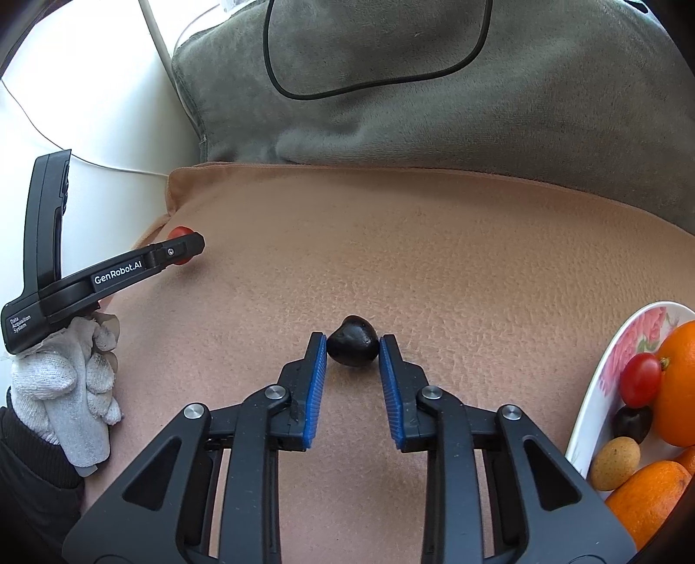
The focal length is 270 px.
Of the spot at pixel (279, 361) and the spot at pixel (338, 473), nearest the camera position is the spot at pixel (338, 473).
Of the spot at pixel (416, 320) and the spot at pixel (369, 237), nearest the camera position is the spot at pixel (416, 320).
Of the spot at pixel (145, 398) and the spot at pixel (155, 338), nearest the camera position is the spot at pixel (145, 398).
The distance between the camera and the spot at pixel (317, 74) comes out to 0.163 m.
Measured point to point, the spot at pixel (155, 338) and the spot at pixel (338, 473) are 0.176 m apart.
